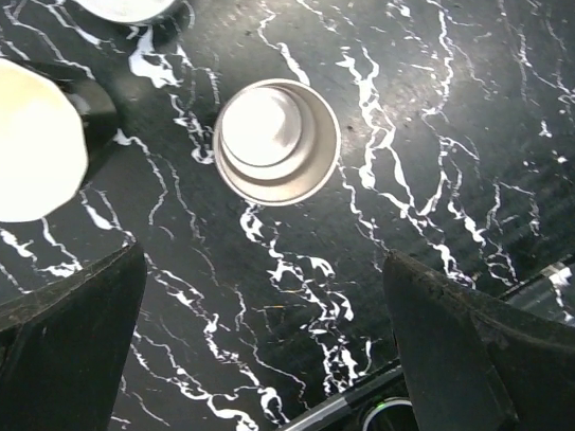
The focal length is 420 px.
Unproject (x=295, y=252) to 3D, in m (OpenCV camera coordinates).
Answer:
(0.007, 0.033, 0.369)

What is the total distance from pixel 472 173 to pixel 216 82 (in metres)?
0.232

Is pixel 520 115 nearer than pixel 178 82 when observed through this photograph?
No

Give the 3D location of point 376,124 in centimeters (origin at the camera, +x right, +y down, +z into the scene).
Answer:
(7.2, -7.4, 34.1)

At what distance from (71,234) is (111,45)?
0.155 metres

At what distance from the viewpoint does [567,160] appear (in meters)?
0.378

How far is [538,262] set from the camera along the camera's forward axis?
41.1 cm

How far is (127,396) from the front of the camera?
396 mm

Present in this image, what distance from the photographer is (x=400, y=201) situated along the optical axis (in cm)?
36.8

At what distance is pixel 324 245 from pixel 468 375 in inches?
11.17

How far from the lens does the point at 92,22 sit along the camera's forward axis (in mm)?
284

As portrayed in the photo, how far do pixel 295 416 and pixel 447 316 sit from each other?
1.265 ft

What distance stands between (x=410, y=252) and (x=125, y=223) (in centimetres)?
25.2

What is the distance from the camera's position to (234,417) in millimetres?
423

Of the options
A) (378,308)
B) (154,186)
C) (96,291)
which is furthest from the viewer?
(378,308)

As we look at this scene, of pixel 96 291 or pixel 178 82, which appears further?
pixel 178 82

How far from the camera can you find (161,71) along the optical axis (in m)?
0.302

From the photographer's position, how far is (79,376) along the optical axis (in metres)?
0.097

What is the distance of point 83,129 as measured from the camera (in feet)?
0.670

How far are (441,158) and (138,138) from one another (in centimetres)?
25.1

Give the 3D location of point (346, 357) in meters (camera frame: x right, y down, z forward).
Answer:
(0.058, 0.140, 0.417)

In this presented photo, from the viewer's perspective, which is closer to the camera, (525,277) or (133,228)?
(133,228)

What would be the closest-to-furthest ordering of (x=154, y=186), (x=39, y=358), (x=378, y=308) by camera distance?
(x=39, y=358) → (x=154, y=186) → (x=378, y=308)
